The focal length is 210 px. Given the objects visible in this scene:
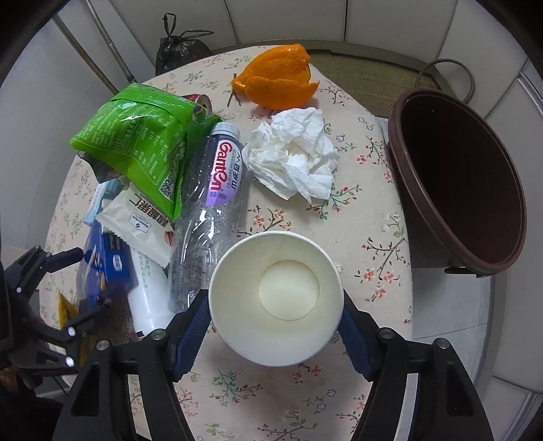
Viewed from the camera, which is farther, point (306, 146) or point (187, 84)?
point (187, 84)

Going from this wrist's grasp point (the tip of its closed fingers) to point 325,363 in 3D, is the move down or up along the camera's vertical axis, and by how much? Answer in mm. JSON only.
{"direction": "down", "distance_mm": 77}

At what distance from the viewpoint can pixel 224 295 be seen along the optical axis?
4.24 inches

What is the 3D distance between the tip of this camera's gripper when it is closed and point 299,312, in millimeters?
19

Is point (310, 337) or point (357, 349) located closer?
point (357, 349)

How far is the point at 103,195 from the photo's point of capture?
19.6cm

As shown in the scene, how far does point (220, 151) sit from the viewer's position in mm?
162

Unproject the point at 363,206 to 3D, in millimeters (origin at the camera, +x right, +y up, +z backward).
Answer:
(86, 30, -185)

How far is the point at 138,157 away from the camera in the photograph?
136 mm

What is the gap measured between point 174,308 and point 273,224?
115 mm

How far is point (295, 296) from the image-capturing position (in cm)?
12.5

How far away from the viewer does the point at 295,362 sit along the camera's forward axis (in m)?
0.09

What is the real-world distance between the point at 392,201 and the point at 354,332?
0.497 ft

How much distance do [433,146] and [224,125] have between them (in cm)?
36.1

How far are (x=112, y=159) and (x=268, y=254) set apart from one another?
15.3 centimetres

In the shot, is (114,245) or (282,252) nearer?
(282,252)

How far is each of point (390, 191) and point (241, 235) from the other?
0.15 meters

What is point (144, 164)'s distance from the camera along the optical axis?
13.7 cm

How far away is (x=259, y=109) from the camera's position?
22.6 centimetres

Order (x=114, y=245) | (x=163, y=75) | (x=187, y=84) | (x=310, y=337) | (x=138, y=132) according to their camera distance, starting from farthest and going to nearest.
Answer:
(x=163, y=75) → (x=187, y=84) → (x=114, y=245) → (x=138, y=132) → (x=310, y=337)

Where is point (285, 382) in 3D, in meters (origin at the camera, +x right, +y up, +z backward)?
(0.011, -0.135, -0.161)

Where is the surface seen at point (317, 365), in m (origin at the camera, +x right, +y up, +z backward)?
(0.040, -0.116, -0.161)

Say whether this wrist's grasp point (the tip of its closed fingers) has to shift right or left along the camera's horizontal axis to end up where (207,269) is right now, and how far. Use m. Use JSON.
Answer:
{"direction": "left", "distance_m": 0.051}

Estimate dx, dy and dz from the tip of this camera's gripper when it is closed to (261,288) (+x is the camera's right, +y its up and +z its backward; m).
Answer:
(-0.009, 0.004, 0.000)

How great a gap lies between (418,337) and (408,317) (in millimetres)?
338

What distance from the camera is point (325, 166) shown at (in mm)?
181

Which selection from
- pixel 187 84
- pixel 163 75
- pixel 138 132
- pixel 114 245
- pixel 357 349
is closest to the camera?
pixel 357 349
